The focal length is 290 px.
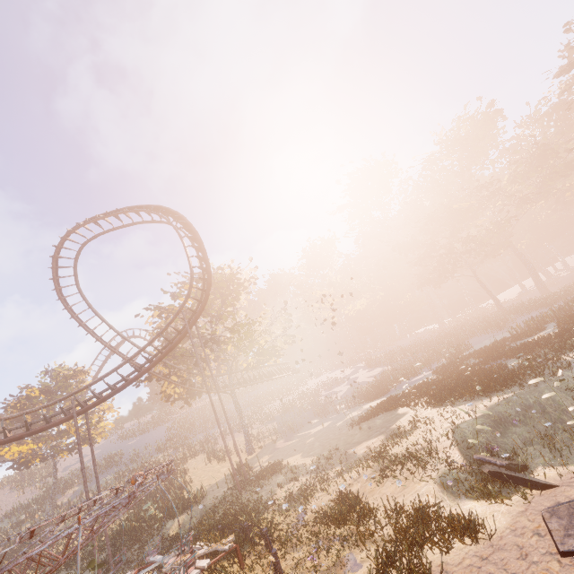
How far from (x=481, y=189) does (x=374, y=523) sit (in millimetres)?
53497

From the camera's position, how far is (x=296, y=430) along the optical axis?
30.2 meters

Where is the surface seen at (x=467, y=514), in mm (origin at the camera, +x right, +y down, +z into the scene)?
(4782, 6016, 7594)

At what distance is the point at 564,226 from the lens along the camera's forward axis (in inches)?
2452

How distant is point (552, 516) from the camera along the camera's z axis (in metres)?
6.11

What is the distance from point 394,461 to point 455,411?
4027 mm

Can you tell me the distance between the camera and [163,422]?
62812mm

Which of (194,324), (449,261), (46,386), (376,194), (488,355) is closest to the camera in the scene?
(194,324)

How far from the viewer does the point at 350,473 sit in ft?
42.4

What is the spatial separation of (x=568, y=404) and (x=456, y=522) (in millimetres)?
6402

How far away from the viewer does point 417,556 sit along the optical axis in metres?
6.60

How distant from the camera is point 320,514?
1113 cm

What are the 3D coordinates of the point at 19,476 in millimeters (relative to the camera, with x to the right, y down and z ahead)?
(-45445, 32200, 48719)

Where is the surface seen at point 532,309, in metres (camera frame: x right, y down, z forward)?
(32.80, 3.06, 38.38)

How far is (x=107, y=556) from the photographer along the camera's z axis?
56.6 feet

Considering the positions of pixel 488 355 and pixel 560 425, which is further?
pixel 488 355

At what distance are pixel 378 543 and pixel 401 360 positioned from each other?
127ft

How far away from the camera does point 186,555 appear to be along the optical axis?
417 inches

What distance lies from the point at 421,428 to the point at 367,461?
2.83 meters

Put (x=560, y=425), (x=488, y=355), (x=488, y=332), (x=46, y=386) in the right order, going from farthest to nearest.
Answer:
(x=488, y=332), (x=46, y=386), (x=488, y=355), (x=560, y=425)

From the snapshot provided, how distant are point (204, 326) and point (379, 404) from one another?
19.2m

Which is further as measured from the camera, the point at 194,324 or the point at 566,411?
the point at 194,324

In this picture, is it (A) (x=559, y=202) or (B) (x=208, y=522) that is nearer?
(B) (x=208, y=522)
